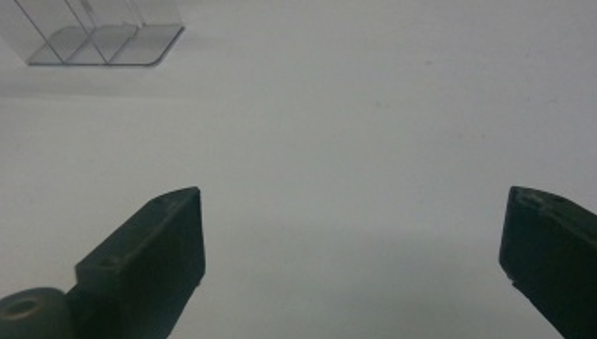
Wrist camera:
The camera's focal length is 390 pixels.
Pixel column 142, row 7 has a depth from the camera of 11.3in.
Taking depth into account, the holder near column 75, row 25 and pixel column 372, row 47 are 8.4in apart.
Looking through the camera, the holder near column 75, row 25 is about 11.3in away.
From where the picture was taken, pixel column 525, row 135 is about 7.9in away.
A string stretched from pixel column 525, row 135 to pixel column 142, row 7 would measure 10.5in.
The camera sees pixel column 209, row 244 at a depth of 7.5in.
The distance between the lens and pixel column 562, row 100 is 8.4in.
